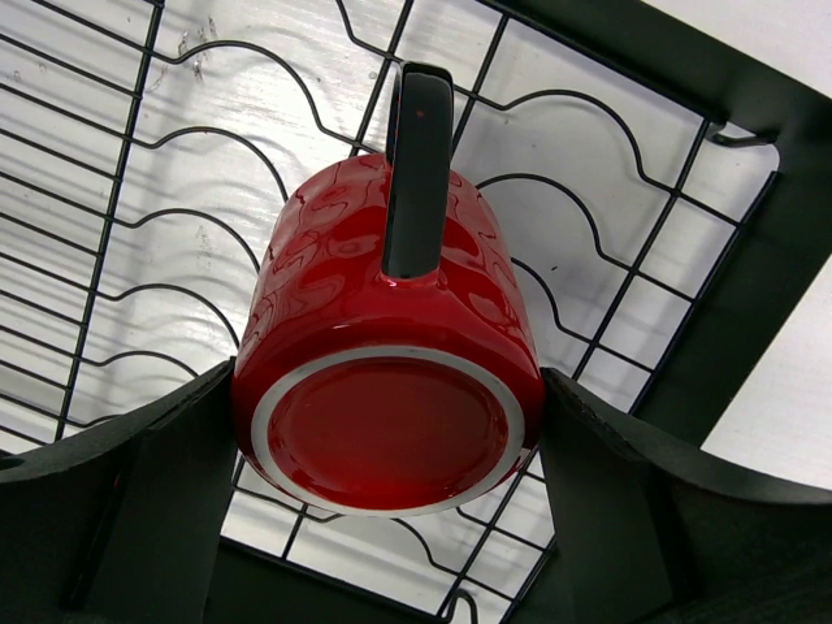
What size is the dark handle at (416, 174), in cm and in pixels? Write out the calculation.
Actual span ~ 4.8 cm
Edges: (412, 275), (422, 64)
Span in the image = sqrt((422 - 412)**2 + (275 - 64)**2) = 211 px
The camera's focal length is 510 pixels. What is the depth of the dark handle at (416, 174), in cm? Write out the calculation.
Depth = focal length * actual span / span in the image = 510 * 4.8 / 211 = 11.6 cm
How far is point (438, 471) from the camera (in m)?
0.137
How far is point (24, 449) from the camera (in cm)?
25.5
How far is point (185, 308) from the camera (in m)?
0.246
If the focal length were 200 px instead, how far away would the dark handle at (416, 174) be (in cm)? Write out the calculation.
Depth = focal length * actual span / span in the image = 200 * 4.8 / 211 = 4.5 cm
